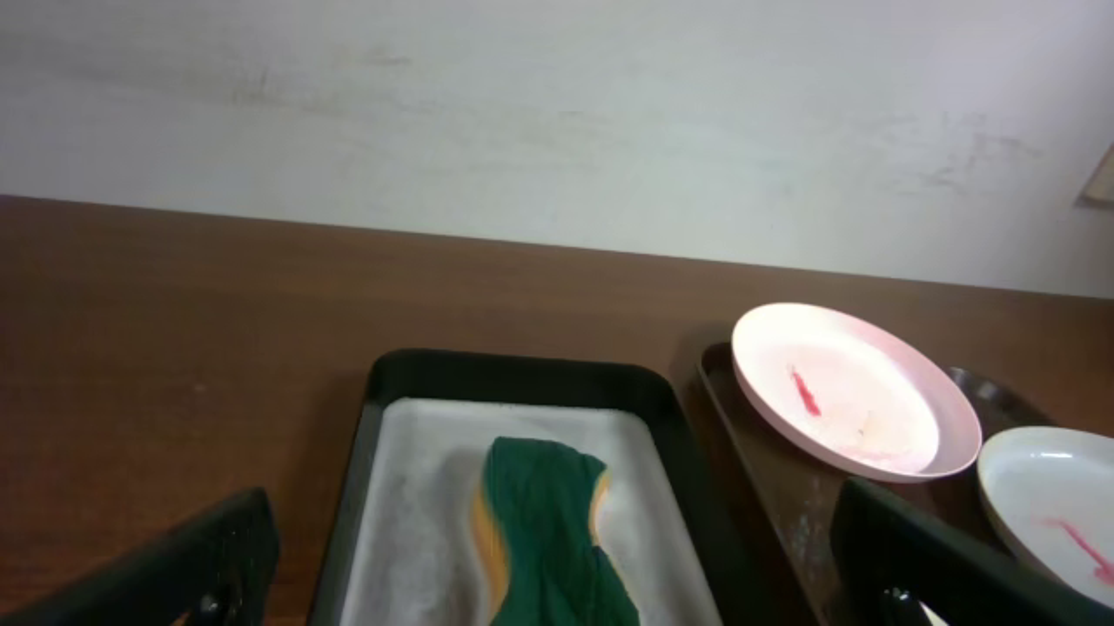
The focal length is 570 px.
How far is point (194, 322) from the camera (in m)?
0.403
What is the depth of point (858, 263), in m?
0.741
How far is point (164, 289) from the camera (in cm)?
43.3
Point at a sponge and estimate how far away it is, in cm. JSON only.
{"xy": [554, 583], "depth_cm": 24.3}
